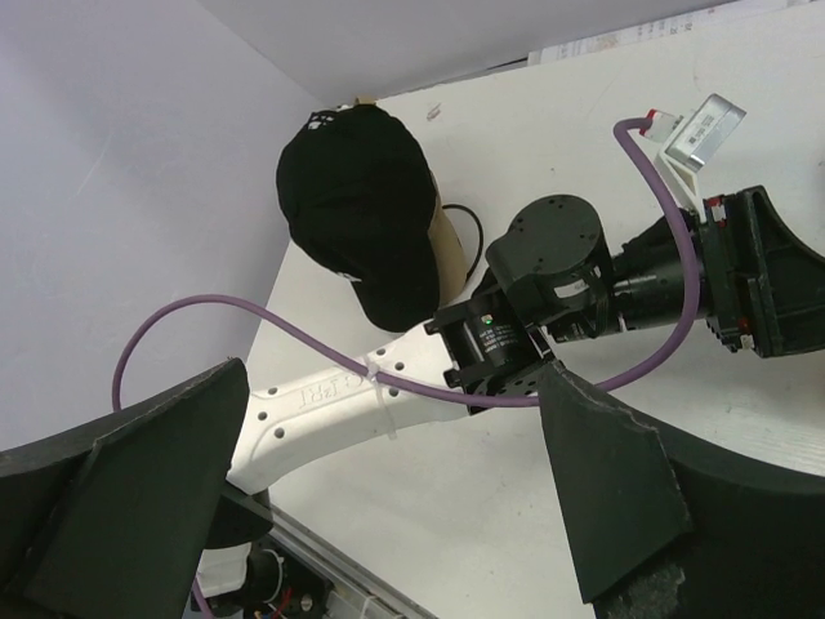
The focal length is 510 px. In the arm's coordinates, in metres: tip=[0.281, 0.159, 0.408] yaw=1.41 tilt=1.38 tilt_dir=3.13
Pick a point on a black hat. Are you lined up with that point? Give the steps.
Black hat: pixel (359, 199)
Where the gripper would land if lowered vertically: (690, 493)
Offset right in the image ≈ -0.207 m
Offset up in the image ≈ 0.277 m
Image right, in the arm's axes = (cos(yaw), sin(yaw)) = (cos(1.41), sin(1.41)) = (0.160, 0.987)
Image up, in the arm's axes = (-sin(yaw), cos(yaw)) = (-0.987, 0.160)
Move = offset right · image right + offset up · image up = -0.207 · (0.160, 0.987) + 0.277 · (-0.987, 0.160) = (-0.307, -0.160) m
New position = tip + move = (0.281, 0.159) + (-0.307, -0.160) = (-0.026, -0.001) m
Distance to move = √((-0.307)² + (-0.160)²) = 0.346 m
Lined up (within 0.02 m)? 0.346 ≥ 0.02, so no
